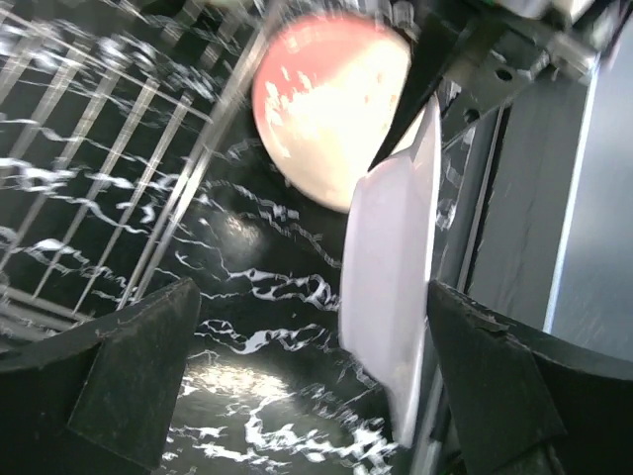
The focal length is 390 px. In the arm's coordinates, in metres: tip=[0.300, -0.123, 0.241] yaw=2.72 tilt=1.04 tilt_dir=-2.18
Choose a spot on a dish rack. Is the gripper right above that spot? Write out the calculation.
Dish rack: at (30, 317)
Where the gripper would land: (241, 294)
Gap right in the picture ≈ -0.168 m
Gap up in the picture ≈ -0.021 m
Picture right, in the arm's axes = (cos(yaw), sin(yaw)) = (cos(2.72), sin(2.72)) = (-0.912, 0.409)
Picture up, in the arm's axes = (-sin(yaw), cos(yaw)) = (-0.409, -0.912)
Move = gap right × picture right + gap up × picture up = -0.168 × (-0.912, 0.409) + (-0.021) × (-0.409, -0.912) = (0.162, -0.050) m
New position = tip + move = (0.300, -0.123) + (0.162, -0.050) = (0.462, -0.173) m
Length of the move = √(0.162² + (-0.050)²) = 0.170 m
Lined up (within 0.02 m)? 0.170 ≥ 0.02, so no
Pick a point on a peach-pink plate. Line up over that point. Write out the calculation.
Peach-pink plate: at (330, 76)
Where the gripper would land: (241, 294)
Gap right in the picture ≈ 0.082 m
Gap up in the picture ≈ 0.228 m
Picture right, in the arm's axes = (cos(yaw), sin(yaw)) = (cos(2.72), sin(2.72)) = (-0.912, 0.409)
Picture up, in the arm's axes = (-sin(yaw), cos(yaw)) = (-0.409, -0.912)
Move = gap right × picture right + gap up × picture up = 0.082 × (-0.912, 0.409) + 0.228 × (-0.409, -0.912) = (-0.168, -0.174) m
New position = tip + move = (0.300, -0.123) + (-0.168, -0.174) = (0.132, -0.297) m
Length of the move = √((-0.168)² + (-0.174)²) = 0.242 m
Already lined up (within 0.02 m)? 0.242 ≥ 0.02, so no
